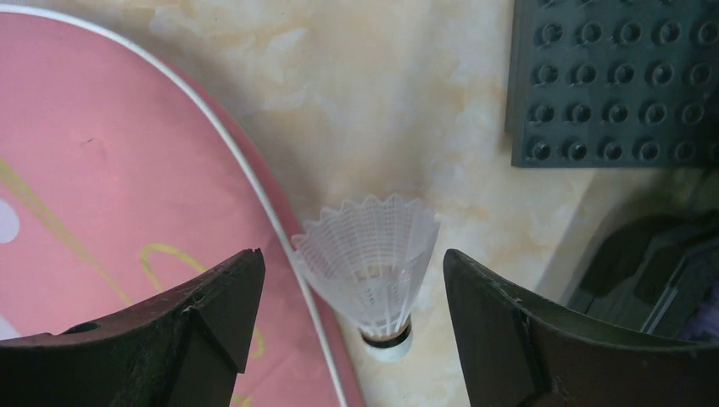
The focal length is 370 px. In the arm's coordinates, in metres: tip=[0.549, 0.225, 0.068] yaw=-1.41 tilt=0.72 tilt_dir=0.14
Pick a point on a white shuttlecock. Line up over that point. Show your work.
White shuttlecock: at (365, 248)
Going straight down, the gripper lands at: (349, 246)
Error right in the image ≈ 0.007 m
Error up in the image ≈ -0.001 m
Image right, in the arm's axes = (cos(yaw), sin(yaw)) = (cos(-1.41), sin(-1.41)) = (0.160, -0.987)
Image up, in the arm's axes = (-sin(yaw), cos(yaw)) = (0.987, 0.160)
Move = error right · image right + error up · image up = 0.007 · (0.160, -0.987) + (-0.001) · (0.987, 0.160) = (0.000, -0.007) m
New position = tip + move = (0.549, 0.225) + (0.000, -0.007) = (0.549, 0.218) m
Length of the move = √(0.000² + (-0.007)²) = 0.007 m
Already lined up (within 0.02 m)? 0.007 < 0.02, so yes
